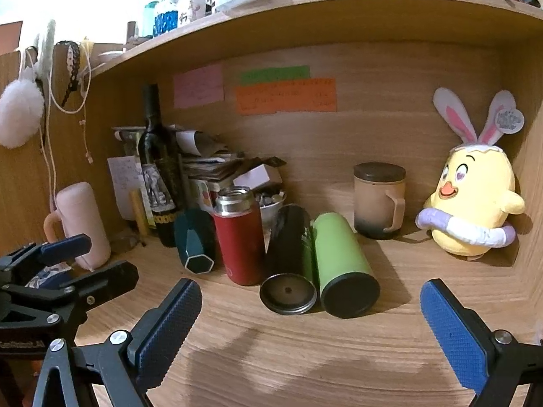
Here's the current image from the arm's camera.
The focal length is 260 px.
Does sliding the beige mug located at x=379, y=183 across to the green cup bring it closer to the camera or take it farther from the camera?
closer
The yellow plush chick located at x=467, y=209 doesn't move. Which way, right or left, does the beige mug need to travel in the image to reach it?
right
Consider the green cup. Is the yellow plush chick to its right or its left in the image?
right
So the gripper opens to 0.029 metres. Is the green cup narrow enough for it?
no
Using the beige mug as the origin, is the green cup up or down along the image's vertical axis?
down
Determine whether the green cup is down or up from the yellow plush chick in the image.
down
